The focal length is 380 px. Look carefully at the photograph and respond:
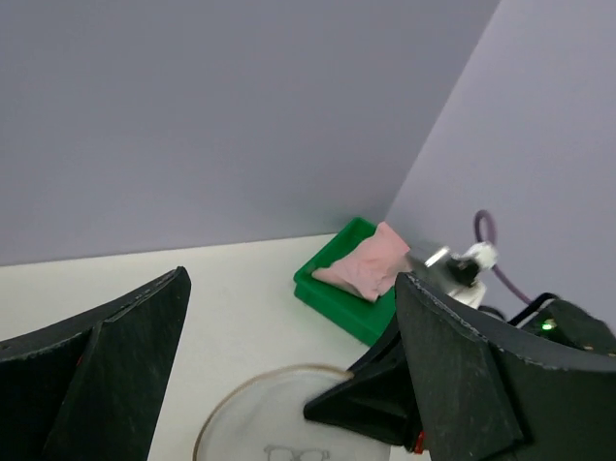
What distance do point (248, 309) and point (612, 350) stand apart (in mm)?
642

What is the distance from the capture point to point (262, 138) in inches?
30.85

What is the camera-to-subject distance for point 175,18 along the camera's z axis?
57.0cm

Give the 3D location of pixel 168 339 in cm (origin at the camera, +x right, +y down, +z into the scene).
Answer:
(-4.7, 3.7, 12.7)

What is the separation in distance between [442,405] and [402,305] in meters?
0.045

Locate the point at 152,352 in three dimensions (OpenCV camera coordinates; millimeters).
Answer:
(-47, 37, 114)

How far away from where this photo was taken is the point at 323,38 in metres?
0.703

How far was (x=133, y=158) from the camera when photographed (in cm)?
68.2

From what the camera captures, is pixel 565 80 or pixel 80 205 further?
pixel 565 80

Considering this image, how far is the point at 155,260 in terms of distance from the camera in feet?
2.716

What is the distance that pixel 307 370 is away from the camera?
0.965 feet

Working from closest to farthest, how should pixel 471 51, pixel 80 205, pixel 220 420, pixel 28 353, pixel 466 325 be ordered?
pixel 28 353, pixel 466 325, pixel 220 420, pixel 80 205, pixel 471 51

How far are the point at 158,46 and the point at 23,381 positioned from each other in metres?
0.633

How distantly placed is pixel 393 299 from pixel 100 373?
93.4cm

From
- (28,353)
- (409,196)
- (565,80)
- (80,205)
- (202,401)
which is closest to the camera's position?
(28,353)

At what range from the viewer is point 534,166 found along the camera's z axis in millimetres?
812

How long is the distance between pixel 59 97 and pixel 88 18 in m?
0.125

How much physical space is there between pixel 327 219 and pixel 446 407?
96.1 centimetres

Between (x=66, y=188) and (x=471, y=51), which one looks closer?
(x=66, y=188)

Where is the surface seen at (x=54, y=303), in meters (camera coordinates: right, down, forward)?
(-0.458, 0.133, 0.677)

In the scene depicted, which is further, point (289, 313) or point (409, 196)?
point (409, 196)

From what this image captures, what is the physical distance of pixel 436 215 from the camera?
3.410 feet

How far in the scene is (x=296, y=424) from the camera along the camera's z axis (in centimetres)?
29.7
